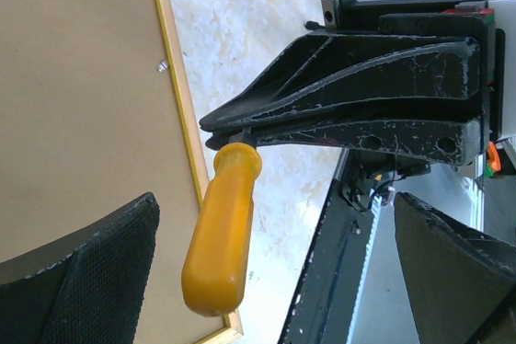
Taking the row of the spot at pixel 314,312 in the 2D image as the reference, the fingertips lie above it.
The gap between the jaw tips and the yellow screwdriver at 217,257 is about 5 cm.
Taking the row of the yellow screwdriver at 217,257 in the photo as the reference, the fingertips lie above it.
